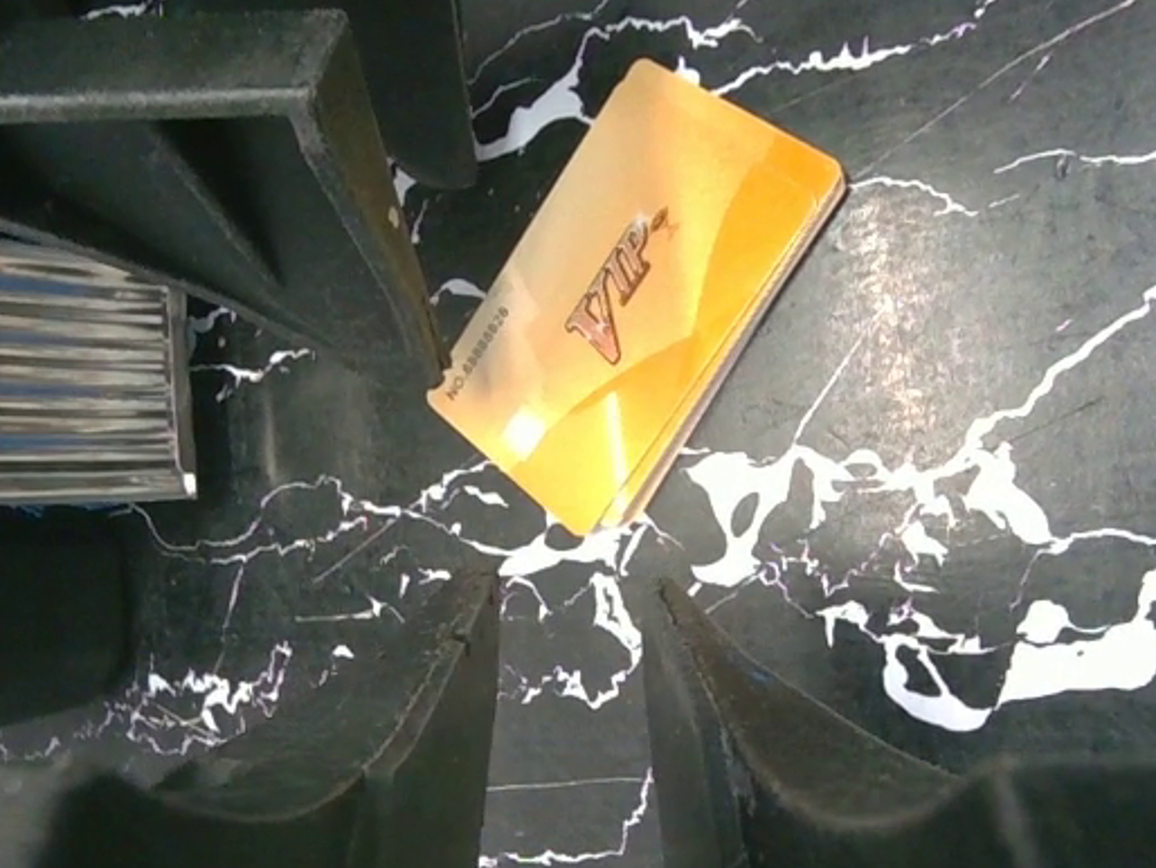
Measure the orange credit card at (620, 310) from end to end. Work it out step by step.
Physical size ≈ 9.3 cm
Opposite edges: (512, 480), (747, 112)
Size in the image = √((747 - 512)² + (480 - 112)²) = 437 px
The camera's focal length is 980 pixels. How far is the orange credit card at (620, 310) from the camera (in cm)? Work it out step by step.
Depth = focal length · physical size / size in the image = 980 · 9.3 / 437 = 20.9 cm
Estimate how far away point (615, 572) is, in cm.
21.5
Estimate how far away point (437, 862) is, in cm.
9.0
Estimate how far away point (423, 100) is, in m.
0.213
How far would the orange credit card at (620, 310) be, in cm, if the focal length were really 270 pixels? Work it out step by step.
Depth = focal length · physical size / size in the image = 270 · 9.3 / 437 = 5.7 cm
